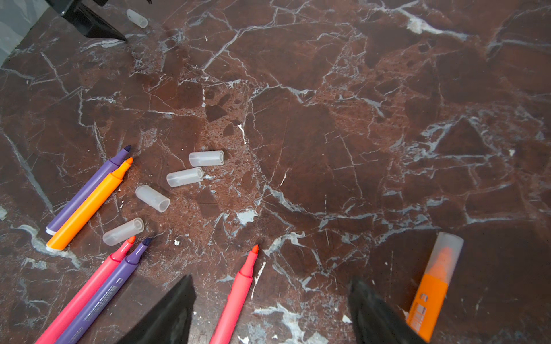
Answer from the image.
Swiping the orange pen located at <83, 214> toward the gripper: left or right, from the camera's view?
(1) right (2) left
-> (1)
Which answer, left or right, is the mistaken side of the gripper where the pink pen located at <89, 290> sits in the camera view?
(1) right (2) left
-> (1)
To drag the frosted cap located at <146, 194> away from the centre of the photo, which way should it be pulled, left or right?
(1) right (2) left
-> (2)
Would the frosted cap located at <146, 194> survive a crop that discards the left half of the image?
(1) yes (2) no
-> (2)
